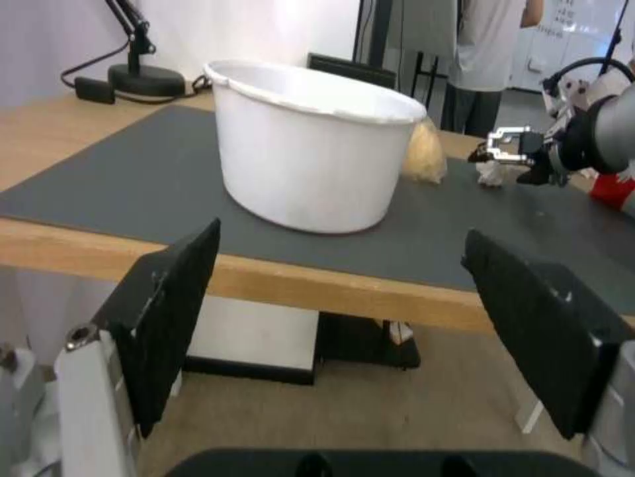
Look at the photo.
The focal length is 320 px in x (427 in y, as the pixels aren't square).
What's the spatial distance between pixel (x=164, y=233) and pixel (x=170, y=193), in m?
Around 0.065 m
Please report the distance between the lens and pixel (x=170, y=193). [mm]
Around 313 mm
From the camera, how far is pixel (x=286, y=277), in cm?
Around 25.1 cm
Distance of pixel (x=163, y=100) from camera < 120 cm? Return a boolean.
True
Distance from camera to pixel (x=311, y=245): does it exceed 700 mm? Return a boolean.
False
